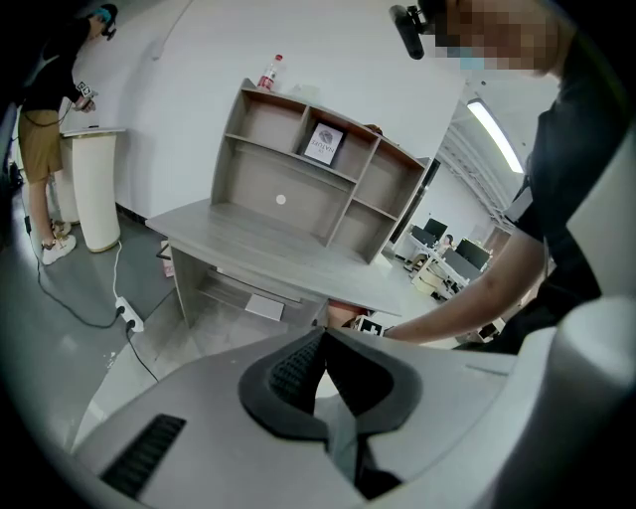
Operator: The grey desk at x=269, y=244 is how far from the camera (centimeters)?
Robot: 56.3 cm
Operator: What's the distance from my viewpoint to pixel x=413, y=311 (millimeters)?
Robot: 1922 mm
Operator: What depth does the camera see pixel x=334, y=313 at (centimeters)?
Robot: 57.7 cm
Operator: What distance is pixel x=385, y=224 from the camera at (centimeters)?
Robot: 75.7 cm
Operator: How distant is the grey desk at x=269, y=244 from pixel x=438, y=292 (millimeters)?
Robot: 3594 mm
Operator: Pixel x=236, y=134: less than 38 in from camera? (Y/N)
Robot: Y
